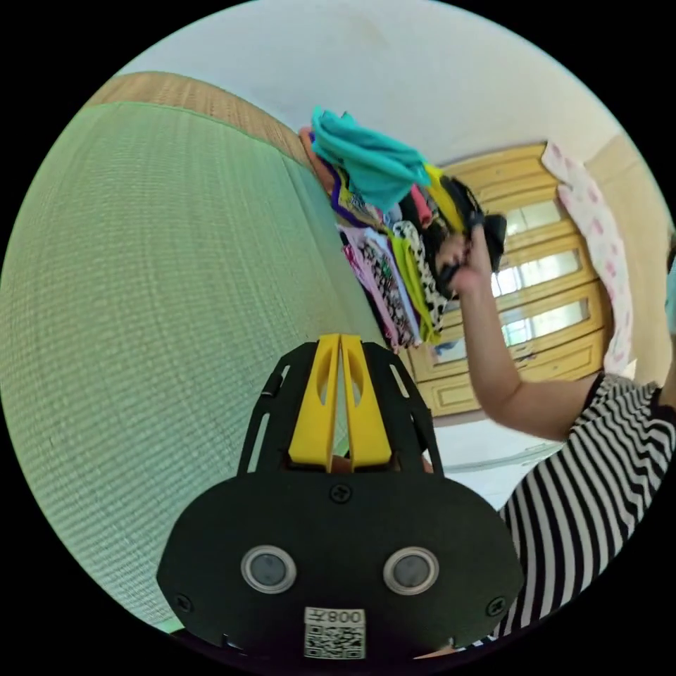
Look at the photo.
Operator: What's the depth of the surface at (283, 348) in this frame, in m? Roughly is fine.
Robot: 0.32 meters
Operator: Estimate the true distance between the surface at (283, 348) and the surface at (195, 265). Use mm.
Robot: 186 millimeters
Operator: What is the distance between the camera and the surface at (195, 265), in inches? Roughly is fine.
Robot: 8 inches
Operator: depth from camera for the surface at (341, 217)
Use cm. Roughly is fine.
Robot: 76 centimeters
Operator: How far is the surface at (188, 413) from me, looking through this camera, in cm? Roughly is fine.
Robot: 17 centimeters
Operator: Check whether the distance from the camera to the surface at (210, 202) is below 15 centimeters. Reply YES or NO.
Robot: NO
